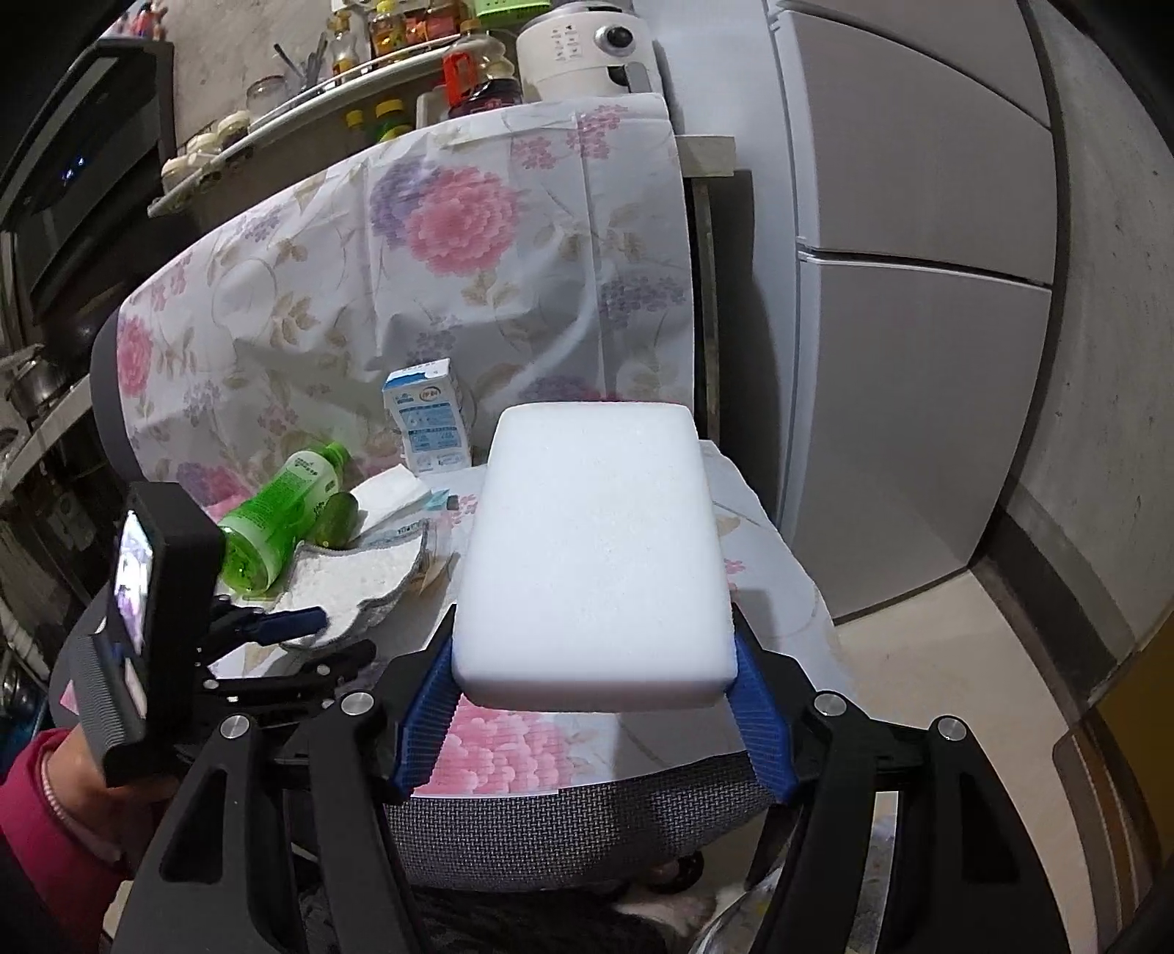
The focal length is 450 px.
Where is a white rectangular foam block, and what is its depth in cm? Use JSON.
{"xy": [595, 558], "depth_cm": 11.2}
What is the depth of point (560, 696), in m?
0.095
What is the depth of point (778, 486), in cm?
56.5
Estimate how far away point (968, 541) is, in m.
0.647
